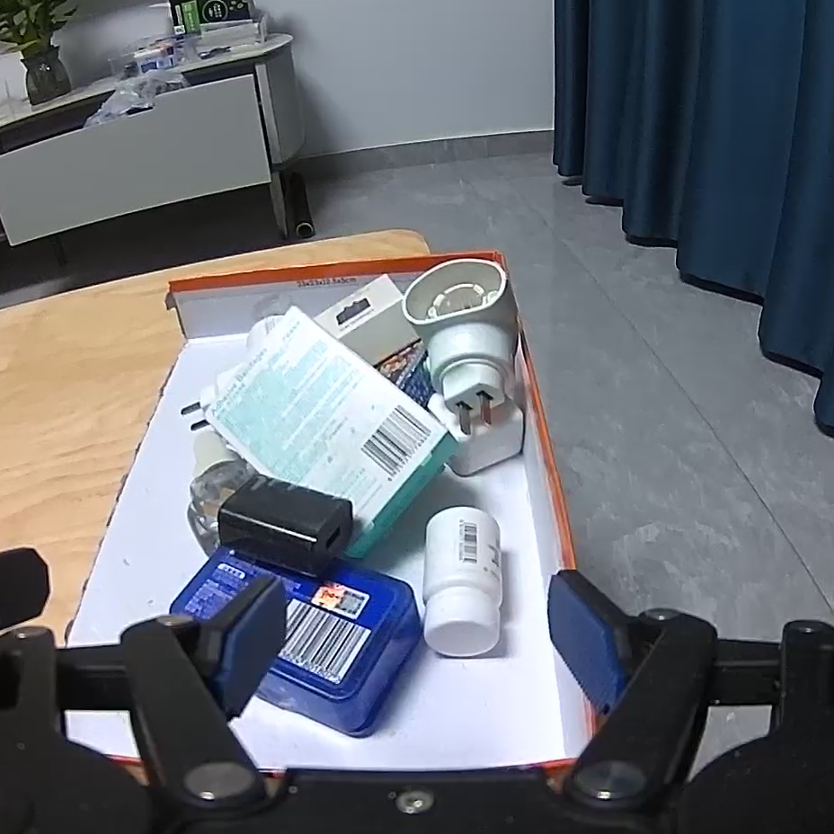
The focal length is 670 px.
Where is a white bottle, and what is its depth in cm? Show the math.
Location: (463, 539)
Endpoints: (462, 507), (462, 657)
Apparent span = 657 − 507 = 150 px
Actual span ≈ 6.2 cm
Distance from the camera = focal length × actual span ÷ apparent span = 670 × 6.2 ÷ 150 = 27.7 cm
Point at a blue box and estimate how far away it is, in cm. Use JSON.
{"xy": [353, 625], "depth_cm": 23.8}
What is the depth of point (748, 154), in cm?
94.4
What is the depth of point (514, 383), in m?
0.32
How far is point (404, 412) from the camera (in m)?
0.28
